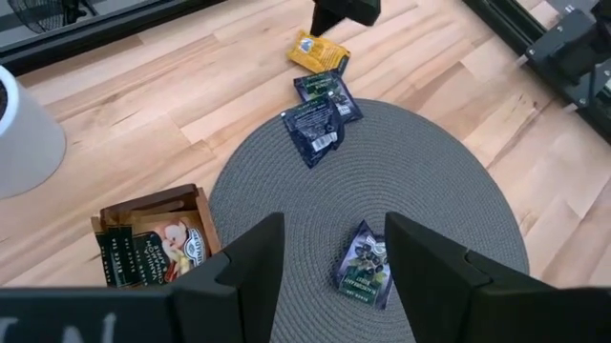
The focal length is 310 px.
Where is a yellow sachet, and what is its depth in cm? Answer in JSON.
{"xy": [321, 55], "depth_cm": 40.6}
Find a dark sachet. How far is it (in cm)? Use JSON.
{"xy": [312, 119], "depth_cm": 35.4}
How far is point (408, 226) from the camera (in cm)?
9.2
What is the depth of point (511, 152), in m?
0.43
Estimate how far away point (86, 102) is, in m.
0.32
